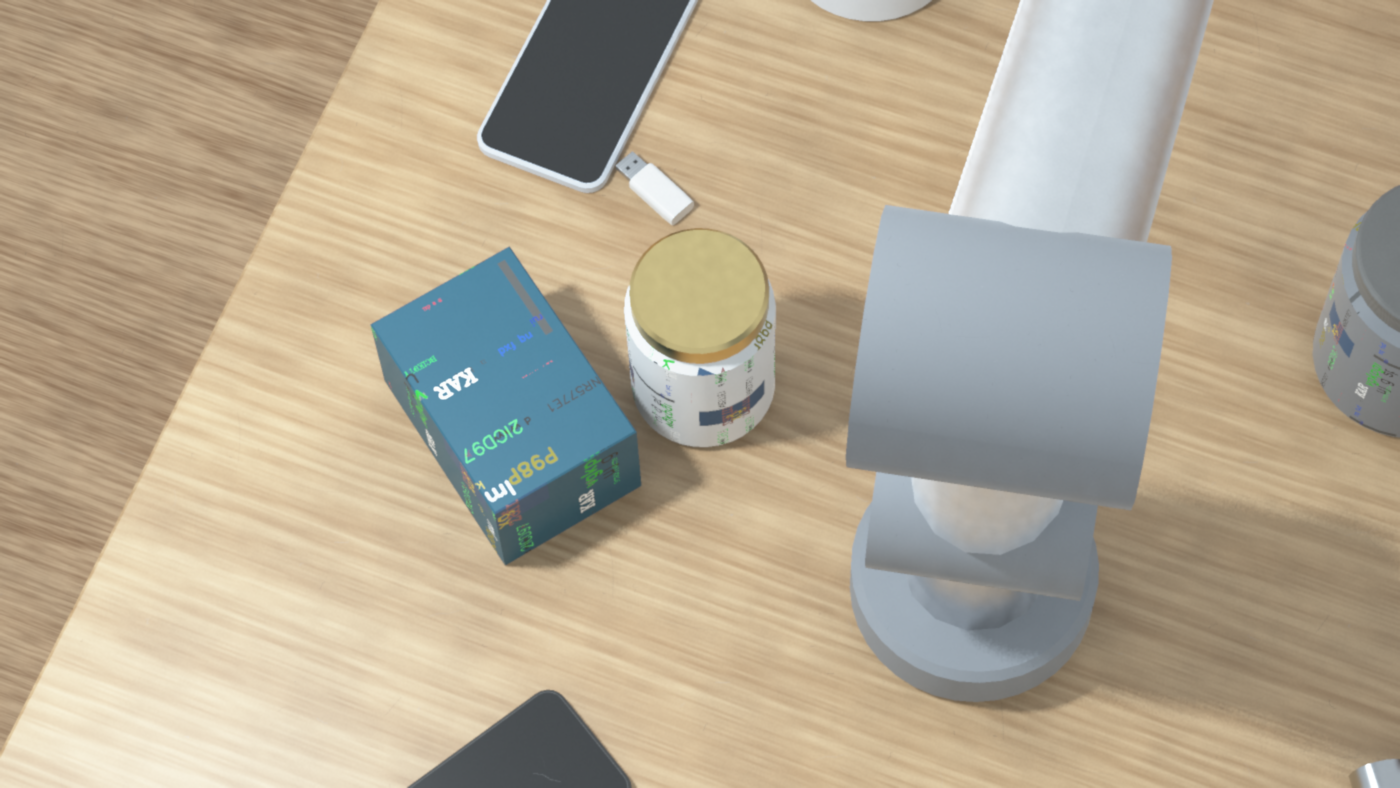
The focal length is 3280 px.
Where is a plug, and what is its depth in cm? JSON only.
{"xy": [655, 188], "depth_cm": 166.0}
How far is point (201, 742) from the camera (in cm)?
155.2
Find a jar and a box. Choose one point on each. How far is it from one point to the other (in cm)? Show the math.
Jar: pixel (701, 337), depth ~ 151.4 cm
Box: pixel (508, 405), depth ~ 154.8 cm
Offset across the image ~ 9.6 cm
Depth offset = 154.8 - 151.4 = 3.4 cm
Distance = sqrt(offset across the image**2 + depth offset**2) = sqrt(9.6**2 + 3.4**2) = 10.2 cm
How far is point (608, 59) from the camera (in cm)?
169.2
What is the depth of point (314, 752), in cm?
154.8
